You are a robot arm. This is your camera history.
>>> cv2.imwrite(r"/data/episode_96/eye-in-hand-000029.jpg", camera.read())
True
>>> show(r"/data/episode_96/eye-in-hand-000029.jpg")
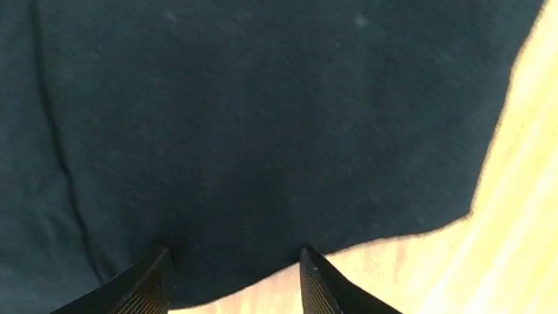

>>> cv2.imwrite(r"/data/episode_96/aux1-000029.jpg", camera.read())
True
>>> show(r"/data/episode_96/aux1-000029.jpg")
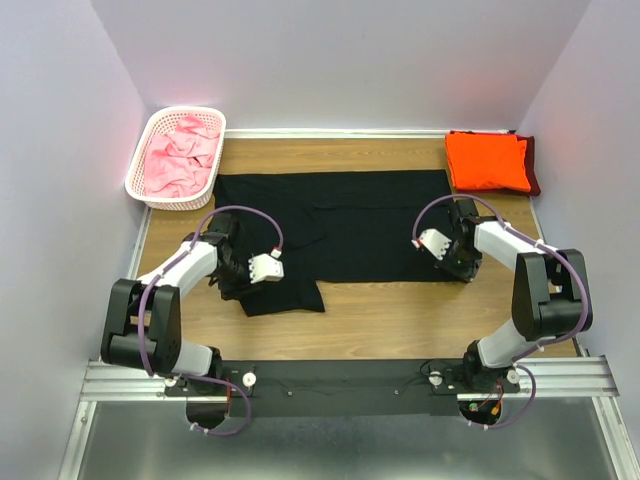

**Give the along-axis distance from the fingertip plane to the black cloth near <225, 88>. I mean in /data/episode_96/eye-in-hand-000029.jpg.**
17 mm.

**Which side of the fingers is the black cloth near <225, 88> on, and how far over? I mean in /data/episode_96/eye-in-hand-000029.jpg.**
1 mm left.

